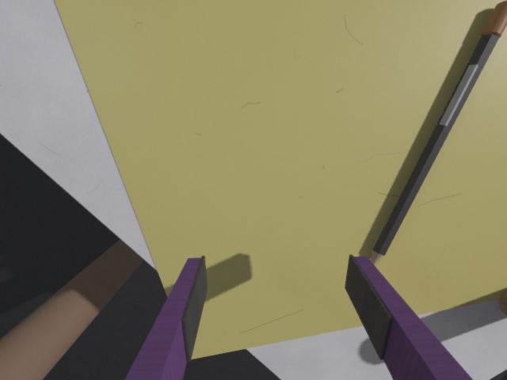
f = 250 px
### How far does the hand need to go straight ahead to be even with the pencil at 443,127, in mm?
approximately 37 mm

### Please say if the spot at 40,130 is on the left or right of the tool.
left

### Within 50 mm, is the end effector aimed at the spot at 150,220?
no

